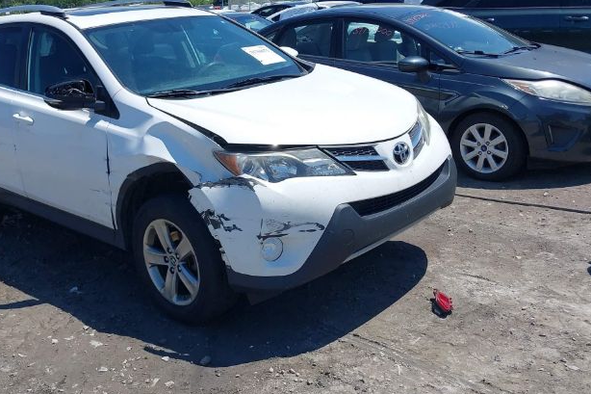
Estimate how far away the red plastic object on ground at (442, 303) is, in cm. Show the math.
Edges: (442, 291), (442, 317)
Real span ≈ 15.0 cm
Apparent span = 317 - 291 = 26 px
Focal length ≈ 700 px
Depth = focal length × real span / apparent span = 700 × 15.0 / 26 = 403.8 cm
